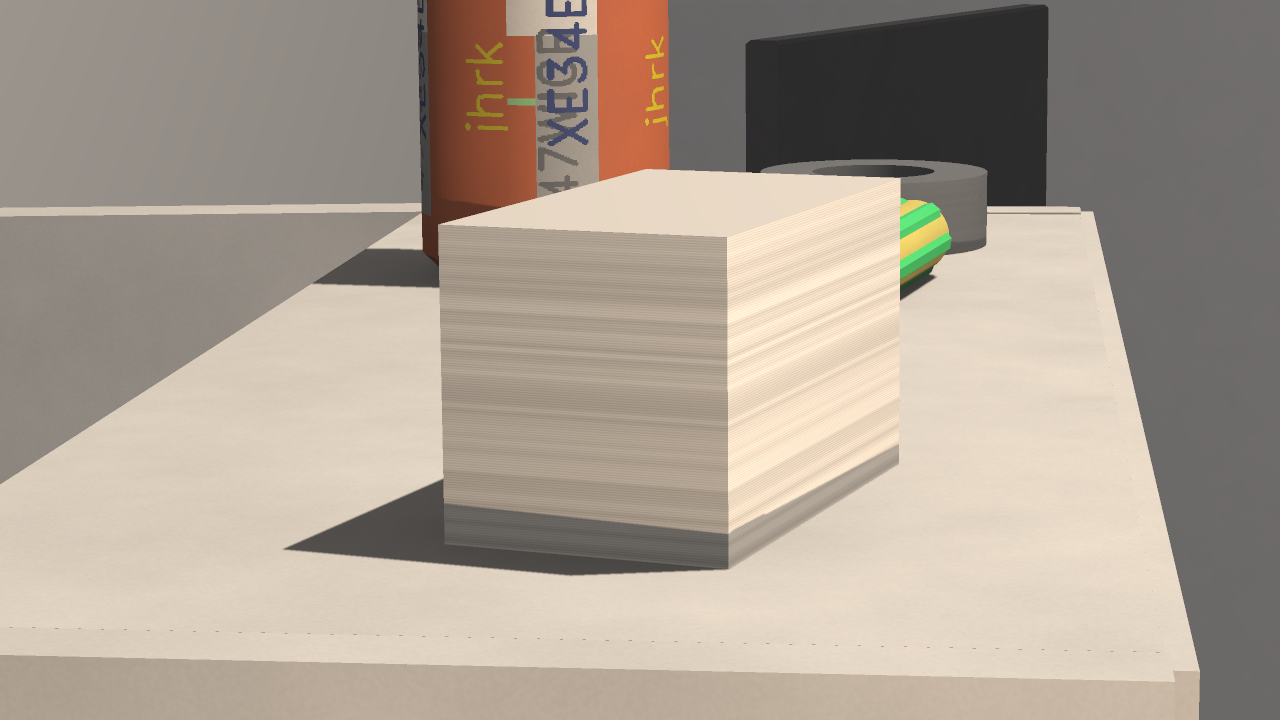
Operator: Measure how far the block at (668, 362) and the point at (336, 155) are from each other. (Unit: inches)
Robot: Straight line: 137.5 inches.
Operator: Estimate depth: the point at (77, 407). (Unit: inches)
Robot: The point at (77, 407) sits about 35.2 inches away.
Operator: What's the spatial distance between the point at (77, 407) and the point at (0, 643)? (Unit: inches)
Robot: 19.6 inches
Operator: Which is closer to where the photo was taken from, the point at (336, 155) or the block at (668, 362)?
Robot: The block at (668, 362) is closest.
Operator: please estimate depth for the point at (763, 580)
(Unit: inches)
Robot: I'd estimate 17.2 inches.
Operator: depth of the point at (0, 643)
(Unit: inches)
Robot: Around 16.0 inches.
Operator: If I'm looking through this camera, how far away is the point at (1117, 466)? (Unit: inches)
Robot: I'd estimate 20.3 inches.
